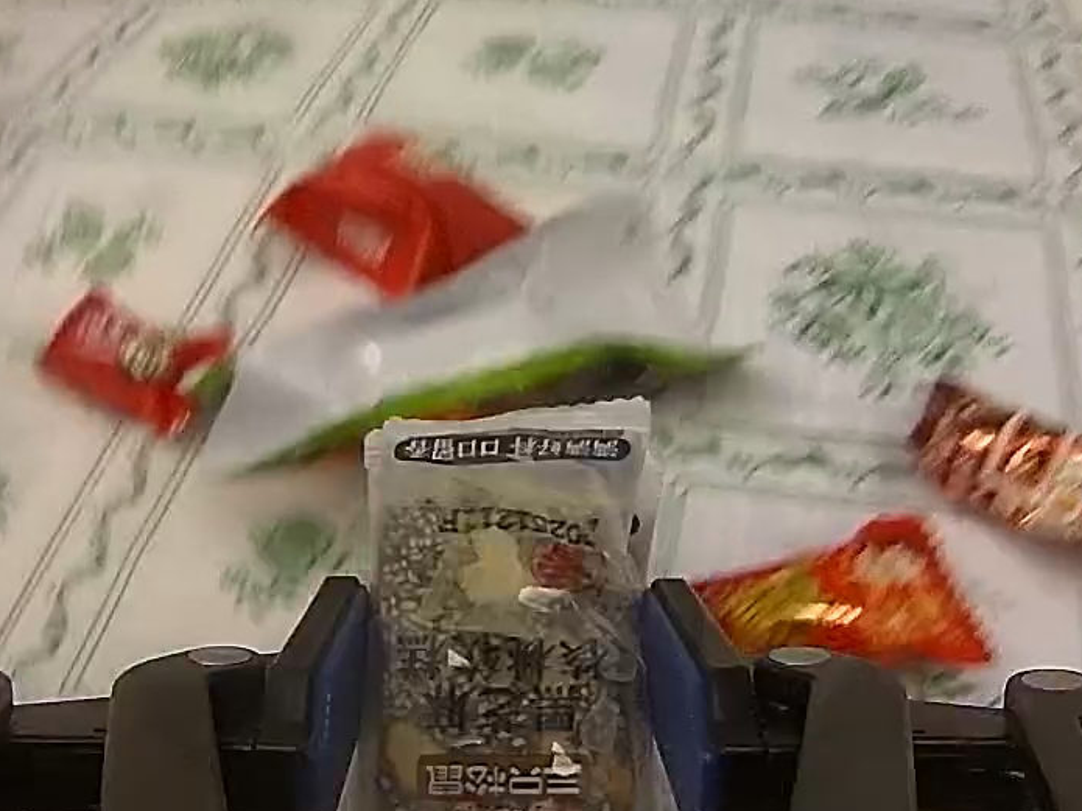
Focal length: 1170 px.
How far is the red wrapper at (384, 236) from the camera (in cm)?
27.0
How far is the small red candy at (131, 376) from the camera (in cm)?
25.6
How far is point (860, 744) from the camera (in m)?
0.079
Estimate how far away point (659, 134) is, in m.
0.301
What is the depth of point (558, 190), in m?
0.288
